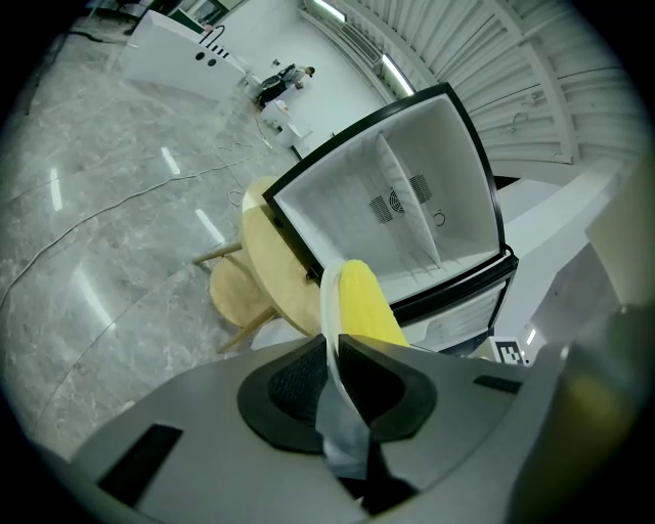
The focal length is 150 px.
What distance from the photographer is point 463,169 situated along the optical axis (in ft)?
0.85

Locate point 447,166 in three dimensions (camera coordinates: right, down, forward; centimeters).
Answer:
(30.4, -24.2, 30.5)

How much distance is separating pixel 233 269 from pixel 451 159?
0.87m

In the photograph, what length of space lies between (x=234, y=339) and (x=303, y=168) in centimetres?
69.7

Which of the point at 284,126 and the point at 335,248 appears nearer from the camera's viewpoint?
the point at 335,248

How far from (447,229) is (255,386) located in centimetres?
59.2

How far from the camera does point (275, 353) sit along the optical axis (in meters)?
0.07

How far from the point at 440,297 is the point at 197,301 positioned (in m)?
1.00

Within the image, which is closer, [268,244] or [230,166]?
[268,244]

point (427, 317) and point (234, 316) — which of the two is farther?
point (234, 316)

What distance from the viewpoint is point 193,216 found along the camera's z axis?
0.76m

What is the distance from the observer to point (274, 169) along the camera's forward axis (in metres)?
1.91

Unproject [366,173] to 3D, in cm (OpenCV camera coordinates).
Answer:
(10.6, -25.0, 40.5)

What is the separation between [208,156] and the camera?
973 mm

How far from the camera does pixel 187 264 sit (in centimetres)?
65.3

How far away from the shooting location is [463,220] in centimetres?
35.8

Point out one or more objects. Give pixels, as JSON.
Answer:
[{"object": "corn", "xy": [365, 304]}]

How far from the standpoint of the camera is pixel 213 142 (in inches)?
41.59
